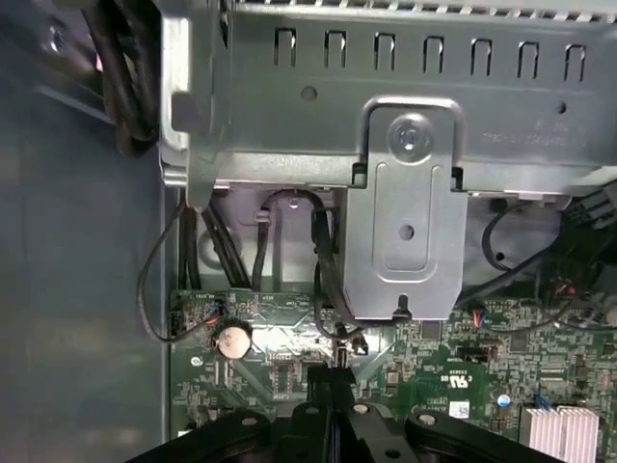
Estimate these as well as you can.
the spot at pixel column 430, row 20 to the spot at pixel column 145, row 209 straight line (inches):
6
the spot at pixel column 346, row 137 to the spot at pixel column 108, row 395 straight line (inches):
6
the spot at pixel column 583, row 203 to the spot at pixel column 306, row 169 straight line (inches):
4
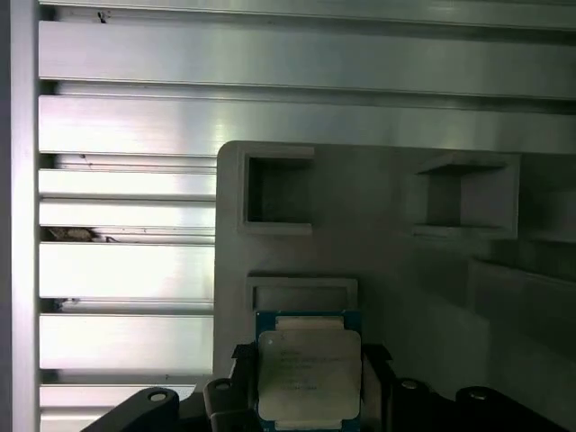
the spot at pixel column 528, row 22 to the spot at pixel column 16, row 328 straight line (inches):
13
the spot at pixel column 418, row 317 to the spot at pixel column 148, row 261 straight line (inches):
6
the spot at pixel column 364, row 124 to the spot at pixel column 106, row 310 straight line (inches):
7
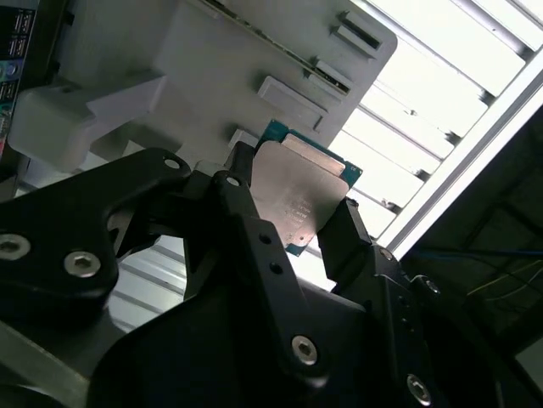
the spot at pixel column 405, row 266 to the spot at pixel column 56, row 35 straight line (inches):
51
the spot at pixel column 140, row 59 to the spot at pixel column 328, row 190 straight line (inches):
8
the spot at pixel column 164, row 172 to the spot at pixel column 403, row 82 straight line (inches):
9
